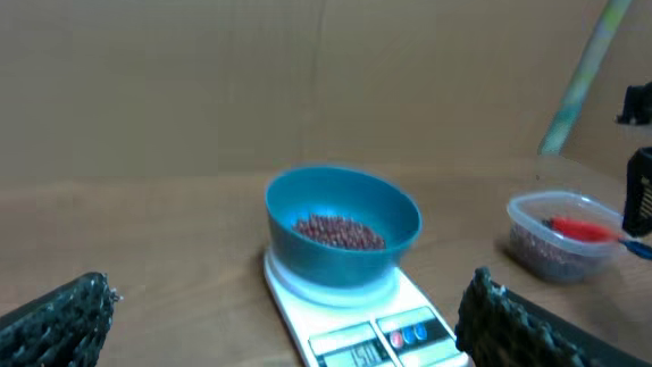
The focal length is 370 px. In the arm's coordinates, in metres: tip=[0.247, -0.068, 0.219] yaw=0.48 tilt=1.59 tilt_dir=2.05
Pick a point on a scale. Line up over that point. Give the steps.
Scale: at (373, 325)
Going straight down, the gripper lands: below the picture
Offset right in the picture ≈ 0.106 m
Offset up in the picture ≈ 0.185 m
Picture right, in the arm's axes = (cos(yaw), sin(yaw)) = (cos(0.48), sin(0.48)) = (0.887, 0.462)
Picture up, in the arm's axes = (-sin(yaw), cos(yaw)) = (-0.462, 0.887)
Move = offset right * picture right + offset up * picture up = 0.106 * (0.887, 0.462) + 0.185 * (-0.462, 0.887) = (0.009, 0.213) m
New position = tip + move = (0.247, -0.068) + (0.009, 0.213) = (0.256, 0.145) m
Length of the move = sqrt(0.009^2 + 0.213^2) = 0.213 m
Lined up to begin with (within 0.02 m)? 0.213 >= 0.02, so no
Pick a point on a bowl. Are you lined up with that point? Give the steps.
Bowl: at (332, 191)
Going straight down, the gripper lands: below the picture
Offset right in the picture ≈ 0.072 m
Offset up in the picture ≈ 0.347 m
Picture right, in the arm's axes = (cos(yaw), sin(yaw)) = (cos(0.48), sin(0.48)) = (0.887, 0.462)
Picture up, in the arm's axes = (-sin(yaw), cos(yaw)) = (-0.462, 0.887)
Move = offset right * picture right + offset up * picture up = 0.072 * (0.887, 0.462) + 0.347 * (-0.462, 0.887) = (-0.096, 0.341) m
New position = tip + move = (0.247, -0.068) + (-0.096, 0.341) = (0.151, 0.273) m
Length of the move = sqrt((-0.096)^2 + 0.341^2) = 0.354 m
Lined up (within 0.02 m)? 0.354 >= 0.02, so no
